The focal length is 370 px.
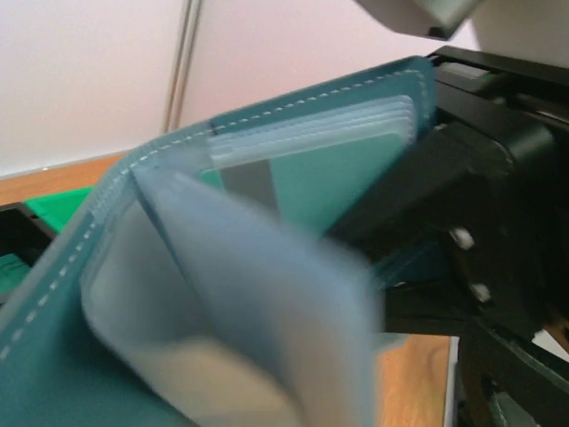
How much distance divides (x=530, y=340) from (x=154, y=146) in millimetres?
113

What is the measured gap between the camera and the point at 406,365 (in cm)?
49.4

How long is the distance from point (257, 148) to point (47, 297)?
54 millimetres

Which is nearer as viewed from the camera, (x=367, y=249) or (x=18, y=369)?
(x=18, y=369)

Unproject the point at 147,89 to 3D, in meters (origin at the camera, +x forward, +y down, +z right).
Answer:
(0.766, -0.262, -0.289)

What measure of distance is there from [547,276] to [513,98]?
4.5 centimetres

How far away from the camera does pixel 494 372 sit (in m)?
0.079

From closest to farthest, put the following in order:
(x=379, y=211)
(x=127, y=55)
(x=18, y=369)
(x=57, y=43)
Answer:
(x=18, y=369), (x=379, y=211), (x=57, y=43), (x=127, y=55)

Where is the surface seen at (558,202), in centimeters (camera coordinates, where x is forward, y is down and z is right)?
(7.8, -0.2, 5.9)

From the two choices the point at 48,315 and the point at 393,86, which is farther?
the point at 393,86

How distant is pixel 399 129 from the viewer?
0.300 ft

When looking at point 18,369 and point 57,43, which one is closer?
point 18,369

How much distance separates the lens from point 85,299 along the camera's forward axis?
73 millimetres

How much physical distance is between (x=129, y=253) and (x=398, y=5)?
8.3 cm

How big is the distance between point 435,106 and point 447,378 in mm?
507

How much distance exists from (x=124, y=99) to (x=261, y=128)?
2.431 feet

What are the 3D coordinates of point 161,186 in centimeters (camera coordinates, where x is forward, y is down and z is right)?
(8.1, -0.6, -2.7)

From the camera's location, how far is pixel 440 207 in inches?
3.15

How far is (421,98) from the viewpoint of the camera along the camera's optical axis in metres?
0.091

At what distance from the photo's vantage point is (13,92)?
1.766 feet

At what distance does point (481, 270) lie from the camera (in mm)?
89

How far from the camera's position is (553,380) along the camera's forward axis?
0.207 ft

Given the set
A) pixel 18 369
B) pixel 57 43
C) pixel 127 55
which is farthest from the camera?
pixel 127 55
